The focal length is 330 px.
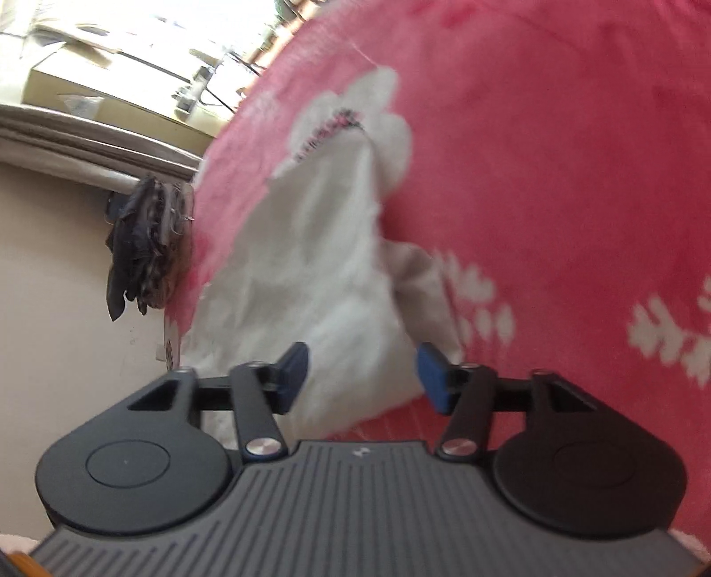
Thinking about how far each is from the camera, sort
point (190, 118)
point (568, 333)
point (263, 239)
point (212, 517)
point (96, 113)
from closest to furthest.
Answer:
point (212, 517) < point (568, 333) < point (263, 239) < point (96, 113) < point (190, 118)

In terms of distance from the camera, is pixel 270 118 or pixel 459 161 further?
pixel 270 118

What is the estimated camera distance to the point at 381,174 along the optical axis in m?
0.272

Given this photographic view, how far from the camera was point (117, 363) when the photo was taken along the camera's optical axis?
3.714ft

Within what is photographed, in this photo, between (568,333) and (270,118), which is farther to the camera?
(270,118)

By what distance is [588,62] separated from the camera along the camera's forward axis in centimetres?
15.2

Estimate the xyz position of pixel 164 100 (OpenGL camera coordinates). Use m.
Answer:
(-1.329, 1.182, -1.728)

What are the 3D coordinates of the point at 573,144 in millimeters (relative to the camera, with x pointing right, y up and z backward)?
(126, 78, -158)

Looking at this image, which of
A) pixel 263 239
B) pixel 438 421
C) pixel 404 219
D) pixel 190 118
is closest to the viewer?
pixel 438 421

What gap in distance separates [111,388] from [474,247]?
1.499 m

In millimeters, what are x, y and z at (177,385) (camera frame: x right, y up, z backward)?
(-48, -29, -73)

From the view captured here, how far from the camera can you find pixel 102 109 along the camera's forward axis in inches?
52.57

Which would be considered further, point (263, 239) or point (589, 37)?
point (263, 239)

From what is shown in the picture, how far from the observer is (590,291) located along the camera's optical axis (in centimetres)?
13.9

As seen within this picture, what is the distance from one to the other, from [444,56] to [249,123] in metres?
0.446

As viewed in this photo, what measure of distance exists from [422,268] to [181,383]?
17.0cm

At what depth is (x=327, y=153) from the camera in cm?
29.2

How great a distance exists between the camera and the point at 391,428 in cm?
20.5

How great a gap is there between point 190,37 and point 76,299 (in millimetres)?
2663

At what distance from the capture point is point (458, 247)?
20.3cm

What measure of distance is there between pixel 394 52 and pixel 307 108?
157mm

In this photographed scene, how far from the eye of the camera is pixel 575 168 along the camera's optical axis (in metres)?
0.155
